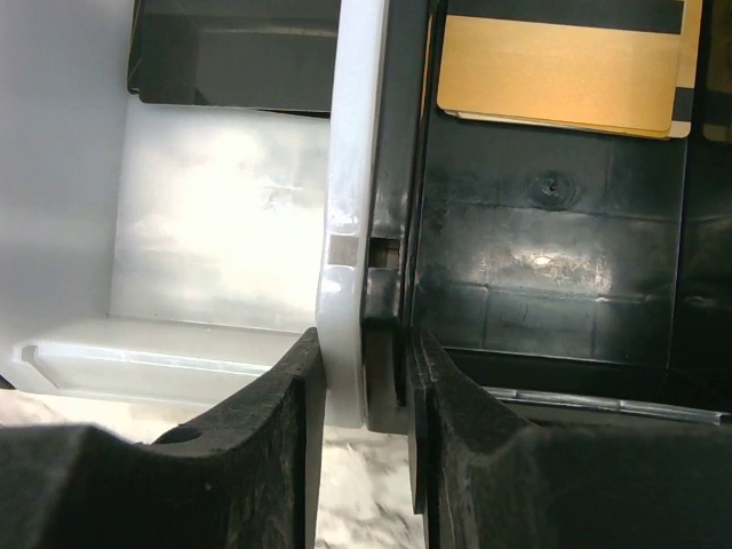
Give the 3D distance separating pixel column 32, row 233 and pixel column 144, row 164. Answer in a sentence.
The estimated distance from pixel column 144, row 164 to pixel column 32, row 233 is 56mm.
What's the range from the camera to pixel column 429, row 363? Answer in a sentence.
The distance between the camera and pixel column 429, row 363 comes out to 111mm.
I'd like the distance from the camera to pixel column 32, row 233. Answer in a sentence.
The estimated depth of pixel column 32, row 233 from the camera is 164mm.
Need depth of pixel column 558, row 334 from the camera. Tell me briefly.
Measured from the camera, pixel column 558, row 334 is 186mm away.
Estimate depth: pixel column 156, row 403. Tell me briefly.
The camera is separated from pixel column 156, row 403 by 172mm.
